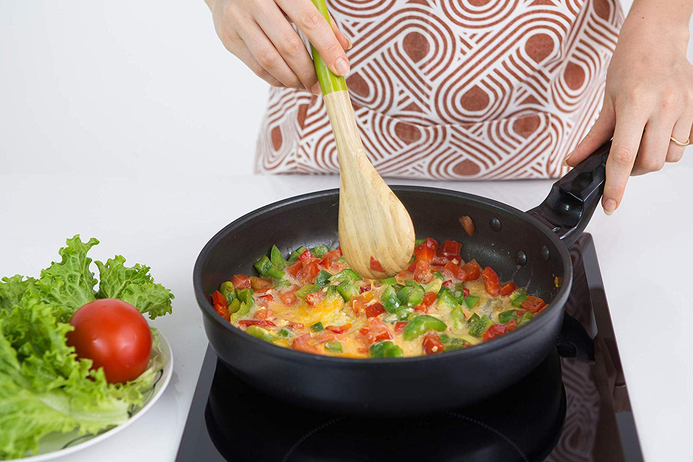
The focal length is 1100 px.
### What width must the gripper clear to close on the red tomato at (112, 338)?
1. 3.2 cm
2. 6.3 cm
2.

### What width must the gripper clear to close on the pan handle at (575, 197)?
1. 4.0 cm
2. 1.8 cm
1.

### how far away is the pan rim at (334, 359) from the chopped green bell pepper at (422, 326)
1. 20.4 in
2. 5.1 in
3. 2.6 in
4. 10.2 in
2.

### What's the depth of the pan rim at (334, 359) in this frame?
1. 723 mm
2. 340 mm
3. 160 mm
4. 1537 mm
1.

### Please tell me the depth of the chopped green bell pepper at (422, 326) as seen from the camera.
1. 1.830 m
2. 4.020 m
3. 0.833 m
3.

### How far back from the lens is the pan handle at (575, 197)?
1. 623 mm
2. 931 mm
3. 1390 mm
2.

